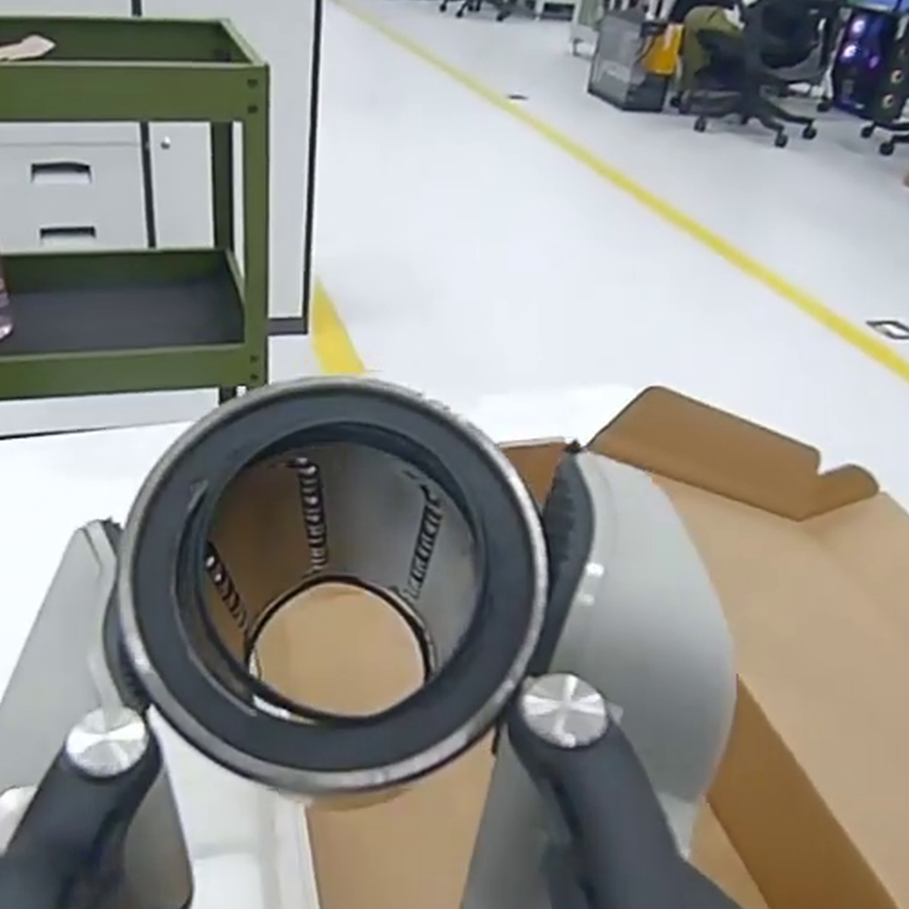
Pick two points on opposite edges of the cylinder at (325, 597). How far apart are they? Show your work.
Physical span ≈ 5.2 cm
Edges: (245, 776), (417, 394)
Apparent span = √((417 - 245)² + (776 - 394)²) = 419 px
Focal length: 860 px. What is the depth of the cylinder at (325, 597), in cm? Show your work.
Depth = focal length · physical span / apparent span = 860 · 5.2 / 419 = 10.7 cm
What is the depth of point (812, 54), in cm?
395.9
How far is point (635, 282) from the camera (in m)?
2.447
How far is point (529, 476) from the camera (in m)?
0.528
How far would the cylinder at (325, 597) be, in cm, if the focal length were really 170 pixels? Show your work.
Depth = focal length · physical span / apparent span = 170 · 5.2 / 419 = 2.1 cm
